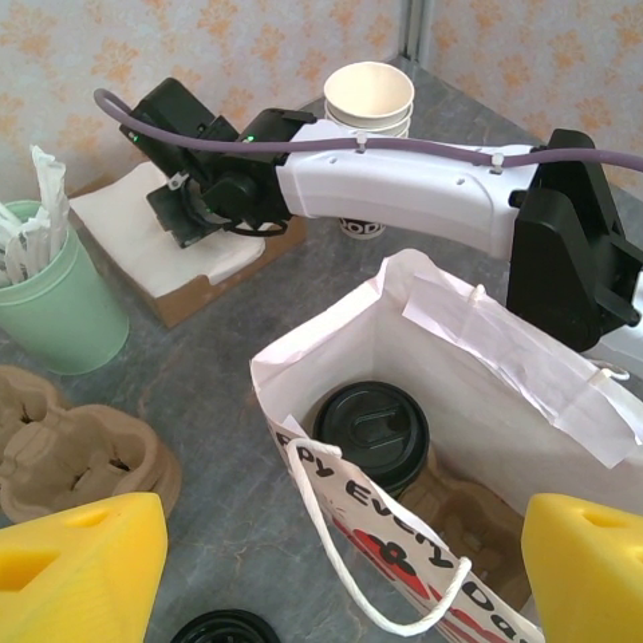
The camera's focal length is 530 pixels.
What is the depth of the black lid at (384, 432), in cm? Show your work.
True size ≈ 8.6 cm
Edge pixels: (333, 394), (424, 462)
Size in pixels = sqrt((424 - 333)^2 + (462 - 394)^2) = 114 px
Depth = focal length * true size / size in pixels = 530 * 8.6 / 114 = 40.0 cm
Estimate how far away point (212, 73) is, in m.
0.701
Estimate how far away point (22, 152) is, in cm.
60.2
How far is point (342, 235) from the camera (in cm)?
66.9
